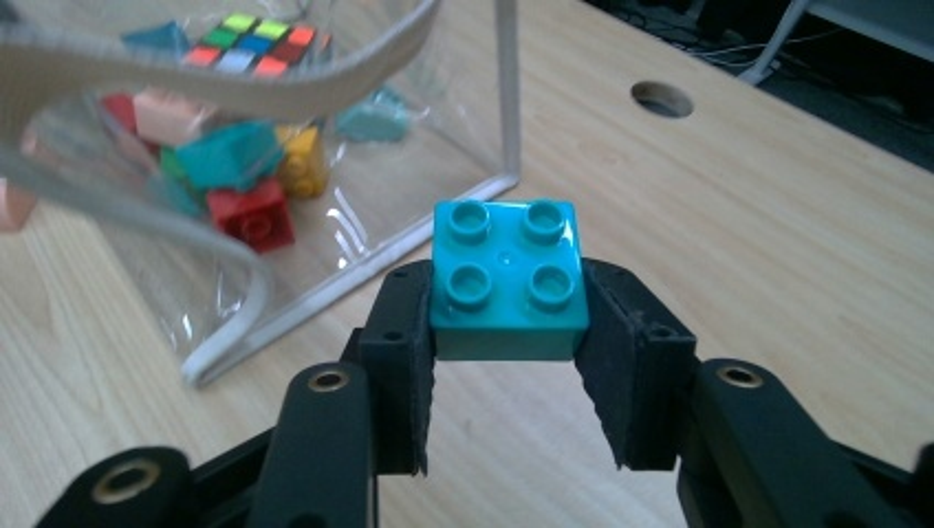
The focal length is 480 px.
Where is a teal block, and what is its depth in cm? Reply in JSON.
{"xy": [232, 157], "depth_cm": 20.8}
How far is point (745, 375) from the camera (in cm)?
6.6
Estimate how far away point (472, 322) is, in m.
0.086
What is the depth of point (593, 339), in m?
0.086
